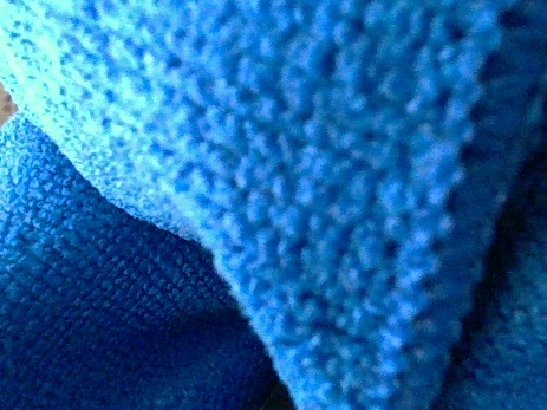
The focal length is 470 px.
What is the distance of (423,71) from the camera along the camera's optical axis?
1.59 inches

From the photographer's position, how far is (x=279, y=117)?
47 millimetres

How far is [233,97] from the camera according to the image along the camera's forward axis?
4.8cm

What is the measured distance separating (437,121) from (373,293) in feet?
0.061

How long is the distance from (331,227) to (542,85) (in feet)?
0.077

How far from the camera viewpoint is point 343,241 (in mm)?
47

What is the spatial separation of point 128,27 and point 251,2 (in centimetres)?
1.5

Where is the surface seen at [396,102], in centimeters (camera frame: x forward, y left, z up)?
(4.2, -1.1, 0.9)

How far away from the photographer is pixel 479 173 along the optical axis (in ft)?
0.138

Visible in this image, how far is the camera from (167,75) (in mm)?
51

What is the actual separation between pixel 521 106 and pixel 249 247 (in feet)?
0.099

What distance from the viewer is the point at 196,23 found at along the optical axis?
0.047m

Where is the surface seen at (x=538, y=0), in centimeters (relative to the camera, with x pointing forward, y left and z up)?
(3.5, -2.1, 1.7)

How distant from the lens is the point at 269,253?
5.1 cm

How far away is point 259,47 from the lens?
1.77 inches

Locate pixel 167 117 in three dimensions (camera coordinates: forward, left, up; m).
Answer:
(0.052, 0.012, 0.010)
